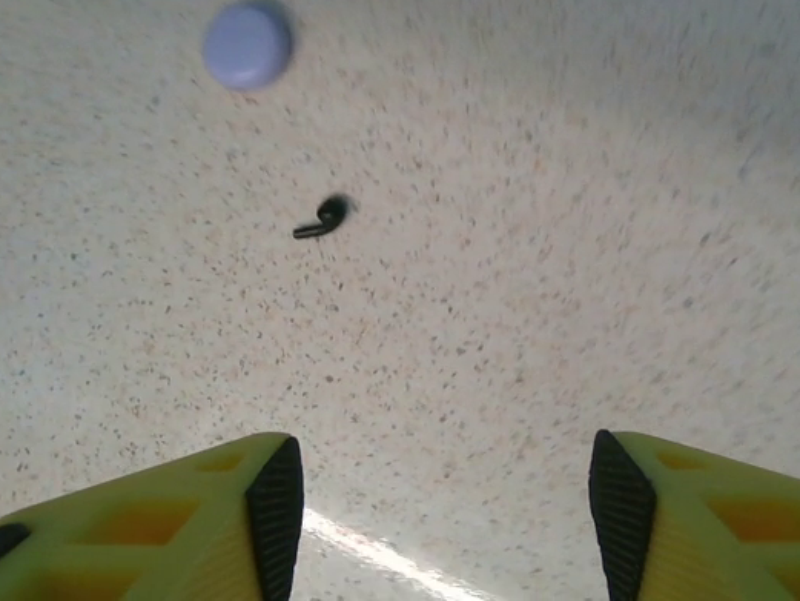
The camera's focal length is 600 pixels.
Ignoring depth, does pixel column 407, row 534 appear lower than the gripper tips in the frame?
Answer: yes
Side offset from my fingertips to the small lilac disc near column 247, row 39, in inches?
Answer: 4.2 inches left
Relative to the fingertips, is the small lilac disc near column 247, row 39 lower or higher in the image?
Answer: higher
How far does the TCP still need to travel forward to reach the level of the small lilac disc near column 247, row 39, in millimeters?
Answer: 273 millimeters
